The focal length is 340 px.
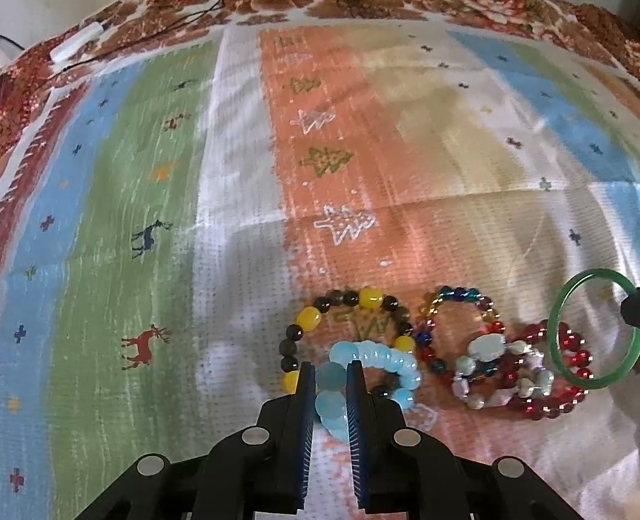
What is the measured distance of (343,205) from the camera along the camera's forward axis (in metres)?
0.244

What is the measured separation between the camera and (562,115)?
33.2cm

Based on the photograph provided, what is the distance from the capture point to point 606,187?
25.5cm

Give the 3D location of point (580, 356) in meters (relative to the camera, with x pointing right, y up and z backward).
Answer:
(0.175, -0.060, -0.170)

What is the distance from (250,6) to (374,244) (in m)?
0.601

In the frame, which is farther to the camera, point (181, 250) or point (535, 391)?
point (181, 250)

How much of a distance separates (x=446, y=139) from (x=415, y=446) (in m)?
0.286

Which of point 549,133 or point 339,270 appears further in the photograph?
point 549,133

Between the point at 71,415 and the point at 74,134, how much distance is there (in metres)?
0.353

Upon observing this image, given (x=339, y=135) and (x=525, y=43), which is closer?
(x=339, y=135)

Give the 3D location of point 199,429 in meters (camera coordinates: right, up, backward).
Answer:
(-0.066, -0.090, -0.158)

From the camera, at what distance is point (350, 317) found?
0.646ft

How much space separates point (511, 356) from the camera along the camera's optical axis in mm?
171

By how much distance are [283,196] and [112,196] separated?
158mm

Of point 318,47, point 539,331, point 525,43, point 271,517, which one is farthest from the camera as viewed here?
point 525,43

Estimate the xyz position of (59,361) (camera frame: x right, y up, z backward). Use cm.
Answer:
(-18.5, -6.5, -17.8)

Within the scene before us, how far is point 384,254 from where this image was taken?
0.724 feet

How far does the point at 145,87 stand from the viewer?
1.224ft

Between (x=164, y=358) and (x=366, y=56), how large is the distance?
413 mm

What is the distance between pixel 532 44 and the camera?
1.631ft

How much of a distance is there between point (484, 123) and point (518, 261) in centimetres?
17.3

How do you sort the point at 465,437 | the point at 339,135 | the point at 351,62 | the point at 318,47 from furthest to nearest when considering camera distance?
the point at 318,47, the point at 351,62, the point at 339,135, the point at 465,437

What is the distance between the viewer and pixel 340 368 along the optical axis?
127 millimetres
